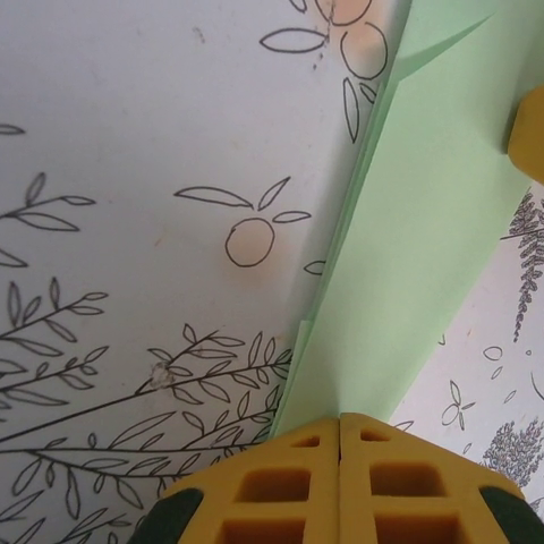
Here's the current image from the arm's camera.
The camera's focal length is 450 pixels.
Q1. how much do we shift the wrist sideways to center the fingers on the pale green paper at <442, 189>
Give it in millimetres. A rough figure will do. Spell it out.
A1. twenty-one millimetres to the right

Q2. How much do I need to move up or down, in my own frame, to center the gripper on the pale green paper at <442, 189>? Give it in millimetres. A rough figure will do. Spell it out.
A2. forty-eight millimetres up

Q3. Looking down the gripper's axis, how far ahead of the tips is the pale green paper at <442, 189>? Give it in millimetres. A rough figure will do. Spell it out.
A3. twenty millimetres

